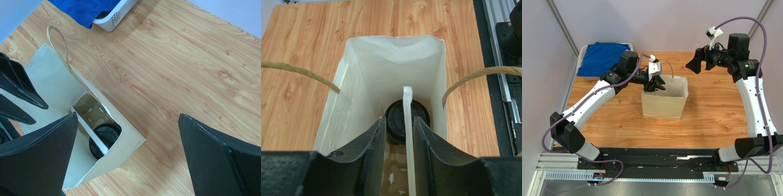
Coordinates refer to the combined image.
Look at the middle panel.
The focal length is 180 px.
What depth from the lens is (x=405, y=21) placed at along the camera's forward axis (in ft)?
1.85

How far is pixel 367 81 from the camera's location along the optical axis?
0.28m

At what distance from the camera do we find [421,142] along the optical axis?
0.09 metres

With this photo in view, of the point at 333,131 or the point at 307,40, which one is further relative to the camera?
the point at 307,40

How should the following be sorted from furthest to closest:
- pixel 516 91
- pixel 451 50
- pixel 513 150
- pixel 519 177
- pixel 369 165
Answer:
pixel 451 50
pixel 516 91
pixel 513 150
pixel 369 165
pixel 519 177

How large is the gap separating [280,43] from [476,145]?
0.66 meters

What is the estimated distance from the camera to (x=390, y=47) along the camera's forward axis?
8.57 inches

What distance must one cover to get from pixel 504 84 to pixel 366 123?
14.34 inches

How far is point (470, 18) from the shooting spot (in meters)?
0.54

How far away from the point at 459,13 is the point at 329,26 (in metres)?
0.43

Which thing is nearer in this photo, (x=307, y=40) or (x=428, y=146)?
(x=428, y=146)

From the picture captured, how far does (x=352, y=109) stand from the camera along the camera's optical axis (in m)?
0.24

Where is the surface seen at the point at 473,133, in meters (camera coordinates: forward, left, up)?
(0.407, -0.195, -0.084)

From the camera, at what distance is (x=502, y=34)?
19.21 inches

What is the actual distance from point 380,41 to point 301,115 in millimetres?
375

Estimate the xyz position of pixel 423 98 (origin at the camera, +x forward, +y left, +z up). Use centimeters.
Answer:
(33.1, -6.0, -0.1)

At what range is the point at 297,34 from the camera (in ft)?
1.98

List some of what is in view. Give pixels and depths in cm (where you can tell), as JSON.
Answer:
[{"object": "white straw", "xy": [408, 106]}, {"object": "paper bag", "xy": [359, 81], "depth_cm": 25.3}]
